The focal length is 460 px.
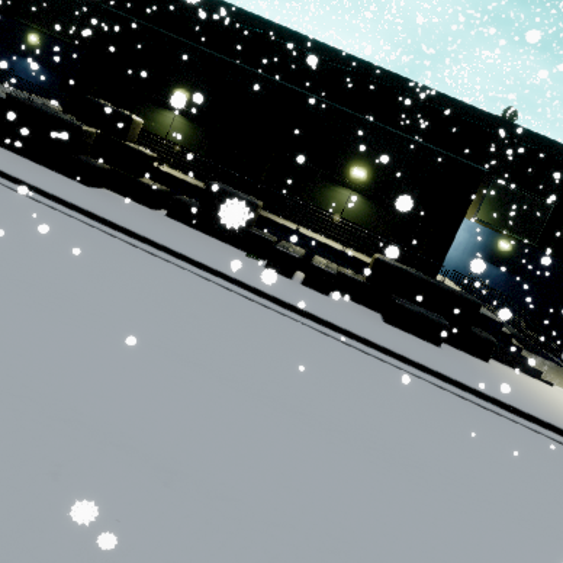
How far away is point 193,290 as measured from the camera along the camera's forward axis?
11.3 m

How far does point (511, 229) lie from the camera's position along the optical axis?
2573cm

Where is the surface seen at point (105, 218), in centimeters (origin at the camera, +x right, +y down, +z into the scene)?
(-489, -185, 1309)

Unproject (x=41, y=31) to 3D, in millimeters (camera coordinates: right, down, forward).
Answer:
(-14592, -15328, 27073)

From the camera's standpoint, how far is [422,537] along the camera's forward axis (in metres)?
6.25

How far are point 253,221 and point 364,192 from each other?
4957mm

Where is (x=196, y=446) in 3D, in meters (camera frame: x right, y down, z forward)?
(-1.01, 1.93, 6.05)

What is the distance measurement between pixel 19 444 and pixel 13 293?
3.46 m

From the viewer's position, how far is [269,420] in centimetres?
731

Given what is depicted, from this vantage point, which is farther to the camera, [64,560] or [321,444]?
[321,444]

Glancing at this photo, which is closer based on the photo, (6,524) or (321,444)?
(6,524)

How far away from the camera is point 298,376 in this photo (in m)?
9.22

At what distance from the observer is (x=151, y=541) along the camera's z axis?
4.56 meters

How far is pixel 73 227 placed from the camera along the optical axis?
1207 cm

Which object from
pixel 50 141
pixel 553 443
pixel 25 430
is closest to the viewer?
pixel 25 430

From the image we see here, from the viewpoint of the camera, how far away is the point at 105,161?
16720 millimetres

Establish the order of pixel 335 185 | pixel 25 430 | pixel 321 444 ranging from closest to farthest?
pixel 25 430, pixel 321 444, pixel 335 185

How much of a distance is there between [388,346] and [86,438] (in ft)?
29.4

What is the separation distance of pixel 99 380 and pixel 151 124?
600 inches

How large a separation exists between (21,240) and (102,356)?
4401 millimetres

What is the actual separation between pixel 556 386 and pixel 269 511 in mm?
15802

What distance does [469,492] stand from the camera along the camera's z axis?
781 cm

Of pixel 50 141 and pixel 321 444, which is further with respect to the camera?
pixel 50 141
